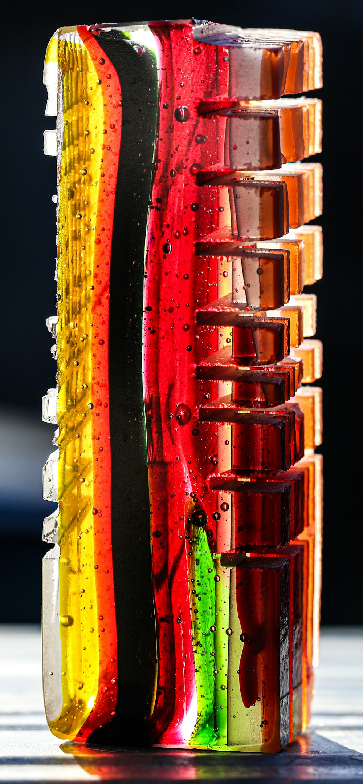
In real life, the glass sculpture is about 0.198m long.
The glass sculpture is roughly 0.074m across.
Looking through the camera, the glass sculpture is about 0.444m away.
